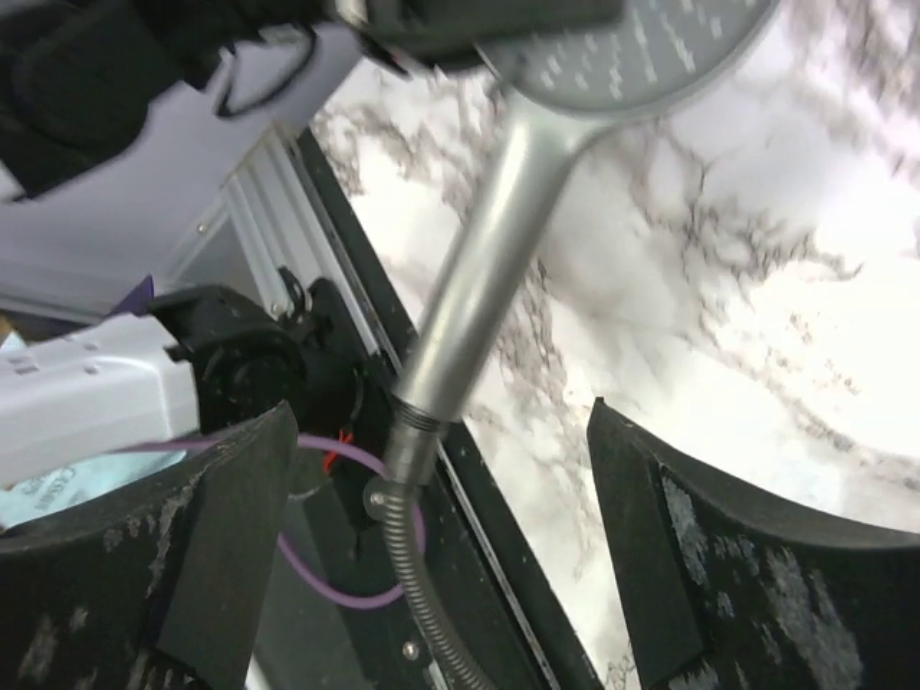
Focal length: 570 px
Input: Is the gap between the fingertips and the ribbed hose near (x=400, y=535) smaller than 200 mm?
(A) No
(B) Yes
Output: B
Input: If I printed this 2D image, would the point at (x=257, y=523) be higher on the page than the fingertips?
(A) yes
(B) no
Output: B
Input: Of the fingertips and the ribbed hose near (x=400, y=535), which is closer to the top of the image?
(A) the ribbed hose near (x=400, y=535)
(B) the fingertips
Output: B
